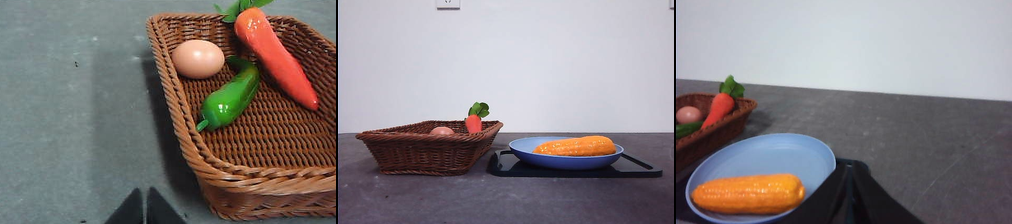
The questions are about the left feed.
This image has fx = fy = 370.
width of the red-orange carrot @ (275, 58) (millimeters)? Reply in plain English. The red-orange carrot @ (275, 58) has a width of 30 mm.
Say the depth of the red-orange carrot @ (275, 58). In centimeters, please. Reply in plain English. Relative to the camera, the red-orange carrot @ (275, 58) sits at a depth of 40.0 cm.
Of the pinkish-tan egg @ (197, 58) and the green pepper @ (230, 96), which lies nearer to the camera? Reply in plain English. Looking at the pinkish-tan egg @ (197, 58) and the green pepper @ (230, 96), the camera sits closer to the green pepper.
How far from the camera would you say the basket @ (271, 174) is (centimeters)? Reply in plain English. Measured from the camera, the basket @ (271, 174) is 21.6 cm away.
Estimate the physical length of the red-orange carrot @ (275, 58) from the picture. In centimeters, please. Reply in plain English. The real-world length of the red-orange carrot @ (275, 58) comes to approximately 13.2 cm.
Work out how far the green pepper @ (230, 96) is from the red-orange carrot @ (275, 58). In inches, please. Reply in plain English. The segment joining the green pepper @ (230, 96) and the red-orange carrot @ (275, 58) has a length of 3.9 in.
